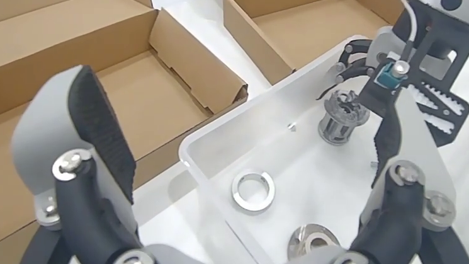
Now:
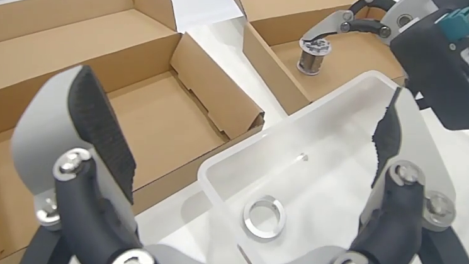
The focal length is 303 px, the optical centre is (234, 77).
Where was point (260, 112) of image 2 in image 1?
[243, 85]
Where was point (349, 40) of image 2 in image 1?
[332, 6]
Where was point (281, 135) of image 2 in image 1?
[265, 106]
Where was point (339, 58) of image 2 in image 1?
[322, 25]
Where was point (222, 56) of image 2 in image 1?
[203, 31]
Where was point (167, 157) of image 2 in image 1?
[150, 137]
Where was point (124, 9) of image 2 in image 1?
out of view
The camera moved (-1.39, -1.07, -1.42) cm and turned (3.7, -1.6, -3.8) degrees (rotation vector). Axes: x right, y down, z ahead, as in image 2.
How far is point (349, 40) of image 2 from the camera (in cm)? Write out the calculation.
Same point in image 1: (332, 6)
Lens distortion: small
Corrected for the turn = (332, 6) rotated by (-3.7, 1.6, 3.8) degrees = (344, 33)
Shift in y = 33 - 40 = -7 px, too small to triangulate
Depth by eye ≈ 63.5 cm
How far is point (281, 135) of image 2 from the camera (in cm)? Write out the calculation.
Same point in image 1: (265, 106)
Lens distortion: small
Corrected for the turn = (265, 106) rotated by (-3.7, 1.6, 3.8) degrees = (271, 128)
Shift in x = 271 - 281 = -10 px
Pixels from centre = 271 - 234 = 37 px
Depth = (focal length · move right - pixels from centre · move ahead) / shift = (303 · (-1.39) - 37 · (-1.42)) / (-10) = (-421.17 - (-52.54)) / (-10) = -368.63 / (-10) = 36.9 cm
